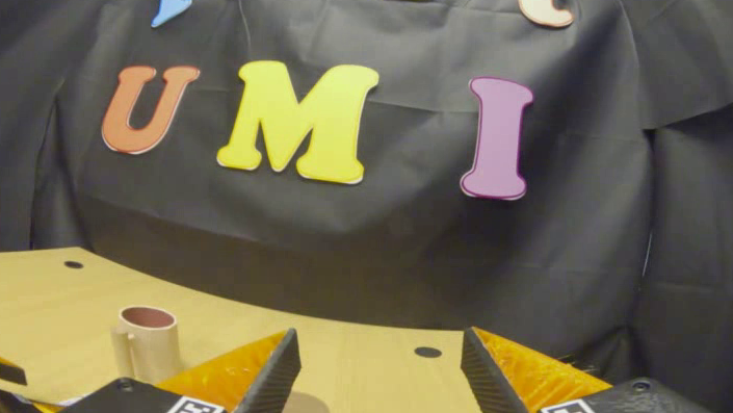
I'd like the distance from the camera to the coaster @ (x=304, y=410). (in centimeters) Maybe 36.5 cm.
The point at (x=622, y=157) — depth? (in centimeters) About 60.8 cm.
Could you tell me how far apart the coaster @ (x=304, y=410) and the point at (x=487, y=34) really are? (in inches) Just about 38.4 in.
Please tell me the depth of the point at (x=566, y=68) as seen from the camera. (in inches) Maybe 25.5 in.
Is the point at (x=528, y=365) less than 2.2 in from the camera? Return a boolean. false
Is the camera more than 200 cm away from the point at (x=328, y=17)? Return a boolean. false
